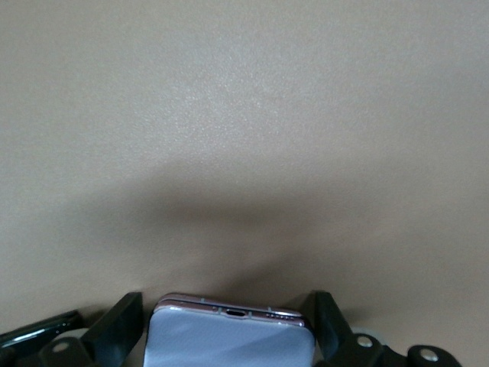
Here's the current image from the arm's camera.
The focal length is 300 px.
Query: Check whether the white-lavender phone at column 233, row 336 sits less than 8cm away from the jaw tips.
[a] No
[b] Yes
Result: [b] Yes
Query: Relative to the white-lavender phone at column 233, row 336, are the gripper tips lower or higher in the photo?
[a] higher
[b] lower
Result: [a] higher
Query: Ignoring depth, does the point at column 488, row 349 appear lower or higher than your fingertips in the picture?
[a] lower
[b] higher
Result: [a] lower
